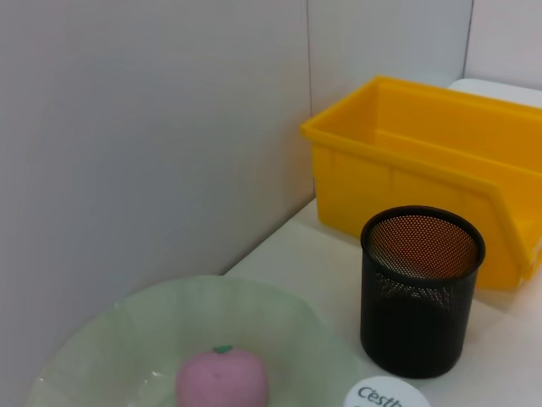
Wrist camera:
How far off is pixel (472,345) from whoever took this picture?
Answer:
40.8 centimetres
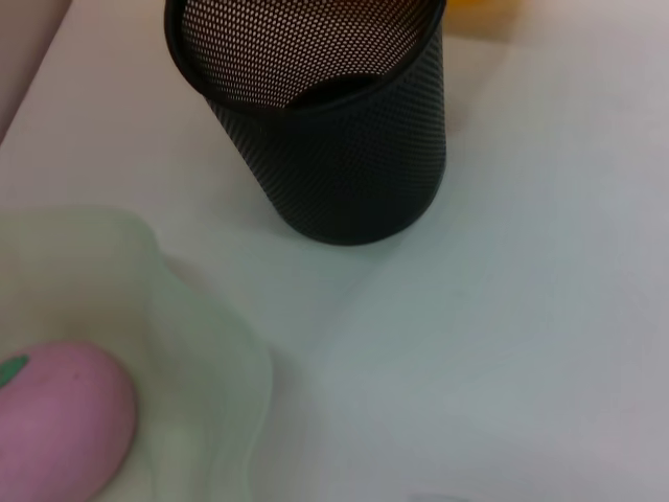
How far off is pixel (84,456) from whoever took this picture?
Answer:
21.0 centimetres
